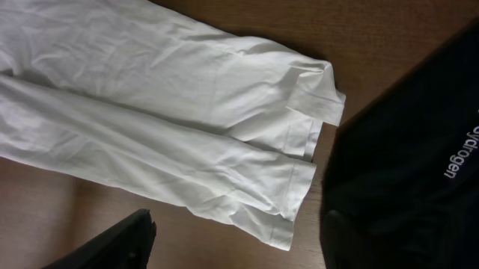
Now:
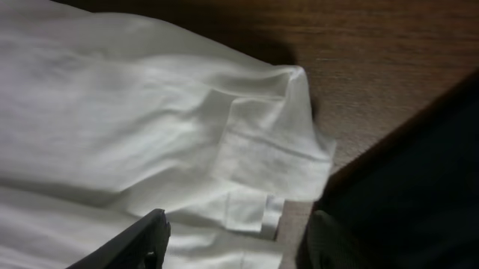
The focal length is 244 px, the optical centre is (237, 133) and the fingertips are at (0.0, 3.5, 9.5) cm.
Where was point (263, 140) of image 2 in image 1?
[311, 93]
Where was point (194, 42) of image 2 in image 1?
[285, 49]
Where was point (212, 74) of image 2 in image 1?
[291, 62]
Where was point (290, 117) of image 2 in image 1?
[324, 83]
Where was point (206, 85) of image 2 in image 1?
[287, 68]
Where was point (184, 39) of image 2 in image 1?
[280, 47]
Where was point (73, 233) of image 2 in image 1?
[199, 147]
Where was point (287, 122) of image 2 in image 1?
[323, 85]
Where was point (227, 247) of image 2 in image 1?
[285, 161]
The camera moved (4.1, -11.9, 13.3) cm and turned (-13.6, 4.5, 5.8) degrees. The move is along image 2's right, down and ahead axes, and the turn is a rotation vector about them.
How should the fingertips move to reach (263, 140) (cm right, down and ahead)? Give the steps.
Same point in image 1: (311, 93)
Lens distortion: small
With the camera's turn undone = (311, 93) rotated by (13.6, -4.5, -5.8) degrees = (287, 25)
Shift in y = 25 - 140 = -115 px
Pixels from centre = 25 - 133 = -108 px
Depth = (focal length * move down - pixels from centre * move ahead) / shift = (244 * (-11.9) - (-108) * 13.3) / (-115) = (-2903.6 - (-1436.4)) / (-115) = -1467.2 / (-115) = 12.8 cm
Right of the camera = (x - centre x) * depth / focal length = (263 - 237) * 12.8 / 244 = 1.4 cm
Down from the camera = (y - centre y) * depth / focal length = (140 - 133) * 12.8 / 244 = 0.4 cm
From the fingertips = (right, down, depth) - fingertips = (1.4, 0.4, 12.8) - (0.0, 3.5, 9.5) = (1.4, -3.1, 3.3) cm
Between the fingers? no
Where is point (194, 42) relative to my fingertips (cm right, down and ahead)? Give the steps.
Same point in image 1: (285, 49)
Lens distortion: small
With the camera's turn undone = (285, 49) rotated by (13.6, -4.5, -5.8) degrees = (257, -26)
Shift in y = -26 - 42 = -68 px
Pixels from centre = -26 - 133 = -159 px
Depth = (focal length * move down - pixels from centre * move ahead) / shift = (244 * (-11.9) - (-159) * 13.3) / (-68) = (-2903.6 - (-2114.7)) / (-68) = -788.9 / (-68) = 11.6 cm
Right of the camera = (x - centre x) * depth / focal length = (194 - 237) * 11.6 / 244 = -2.0 cm
Down from the camera = (y - centre y) * depth / focal length = (42 - 133) * 11.6 / 244 = -4.3 cm
From the fingertips = (right, down, depth) - fingertips = (-2.0, -4.3, 11.6) - (0.0, 3.5, 9.5) = (-2.0, -7.8, 2.1) cm
Between the fingers? no
